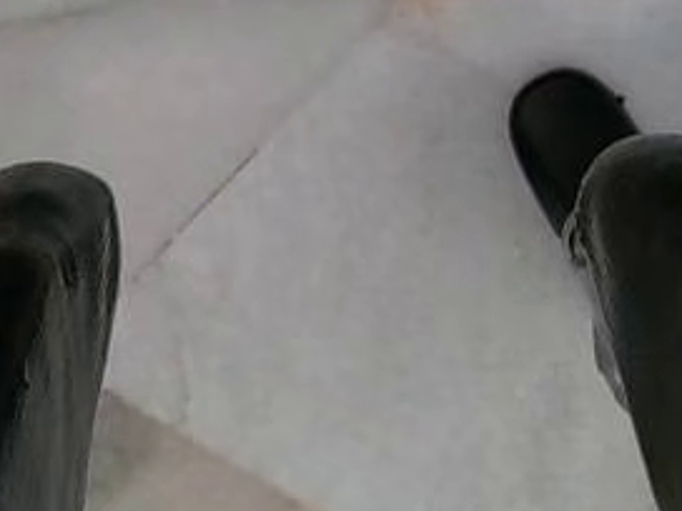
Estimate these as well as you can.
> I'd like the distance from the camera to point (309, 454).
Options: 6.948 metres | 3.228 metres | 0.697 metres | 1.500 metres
0.697 metres
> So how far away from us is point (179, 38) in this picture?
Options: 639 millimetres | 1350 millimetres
639 millimetres
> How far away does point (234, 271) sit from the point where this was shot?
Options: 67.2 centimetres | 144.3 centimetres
67.2 centimetres
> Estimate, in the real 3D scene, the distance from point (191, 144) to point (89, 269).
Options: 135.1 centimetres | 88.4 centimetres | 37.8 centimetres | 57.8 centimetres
57.8 centimetres
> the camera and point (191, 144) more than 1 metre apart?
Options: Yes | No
No
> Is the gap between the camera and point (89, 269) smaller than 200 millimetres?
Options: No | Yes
Yes
